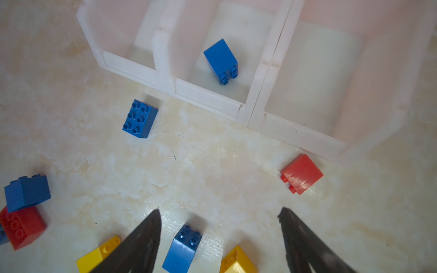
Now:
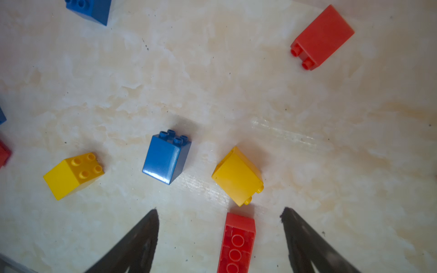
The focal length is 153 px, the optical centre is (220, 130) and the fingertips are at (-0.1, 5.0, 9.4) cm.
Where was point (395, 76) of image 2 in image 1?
[357, 204]
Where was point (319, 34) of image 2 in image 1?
[300, 171]
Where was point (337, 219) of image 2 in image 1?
out of view
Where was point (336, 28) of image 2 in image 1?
[310, 169]
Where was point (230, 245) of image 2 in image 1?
out of view
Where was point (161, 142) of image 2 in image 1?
[180, 246]
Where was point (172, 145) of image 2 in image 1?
[189, 248]
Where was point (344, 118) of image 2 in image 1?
[322, 231]
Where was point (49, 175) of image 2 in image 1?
[82, 260]
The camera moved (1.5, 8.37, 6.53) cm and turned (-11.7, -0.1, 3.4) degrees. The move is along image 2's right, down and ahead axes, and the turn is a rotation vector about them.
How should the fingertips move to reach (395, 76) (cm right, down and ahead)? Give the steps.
Same point in image 1: (357, 204)
Lens distortion: small, but non-square pixels can throw off triangulation
Depth by eye ≈ 14.3 cm
Right of the camera ≈ 16.5 cm
Down from the camera ≈ -4.7 cm
From the fingertips = (right, down, depth) − fingertips = (16.5, -4.7, 14.3) − (-0.1, 5.0, 9.4) = (16.6, -9.7, 4.9) cm
Between the fingers? no
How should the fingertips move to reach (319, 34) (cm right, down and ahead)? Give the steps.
Same point in image 1: (300, 171)
Lens distortion: small, but non-square pixels can throw off triangulation
Depth by eye ≈ 13.5 cm
Right of the camera ≈ 8.8 cm
Down from the camera ≈ -7.9 cm
From the fingertips = (right, down, depth) − fingertips = (8.8, -7.9, 13.5) − (-0.1, 5.0, 9.4) = (8.9, -12.9, 4.1) cm
Between the fingers? no
